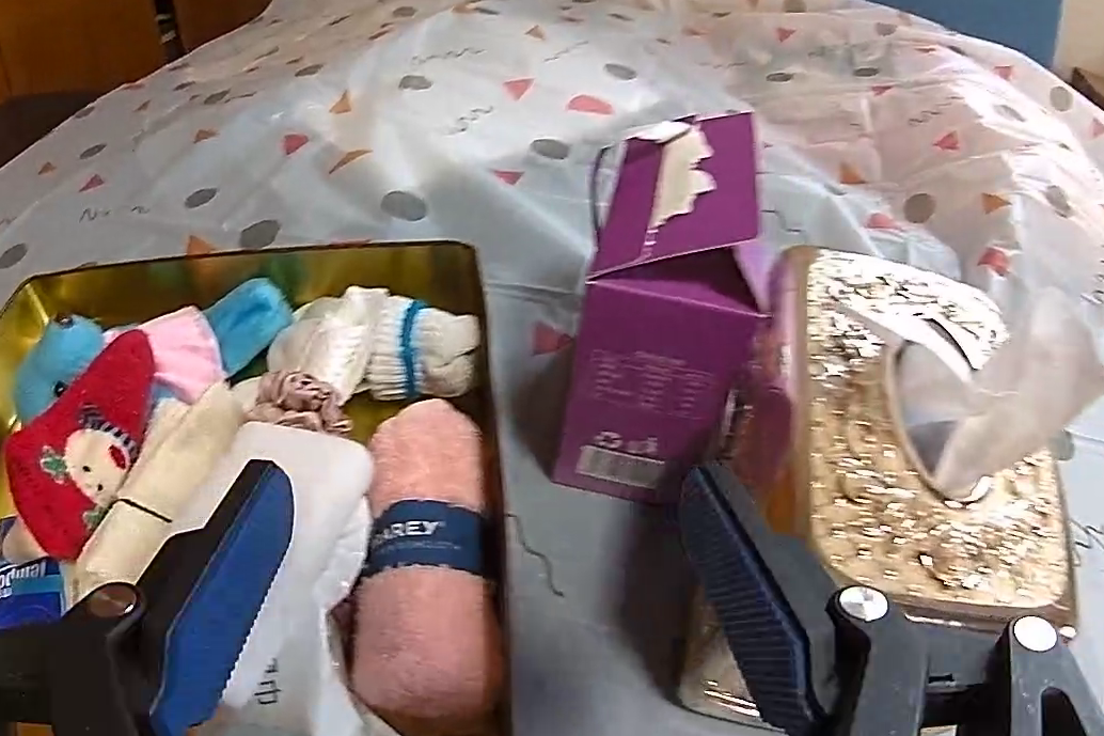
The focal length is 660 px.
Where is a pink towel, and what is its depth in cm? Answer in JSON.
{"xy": [425, 648], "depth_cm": 18.0}
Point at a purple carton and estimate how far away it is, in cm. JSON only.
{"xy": [674, 297], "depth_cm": 19.7}
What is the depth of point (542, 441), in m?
0.29
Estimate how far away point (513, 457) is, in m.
0.29
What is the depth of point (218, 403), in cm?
25.1
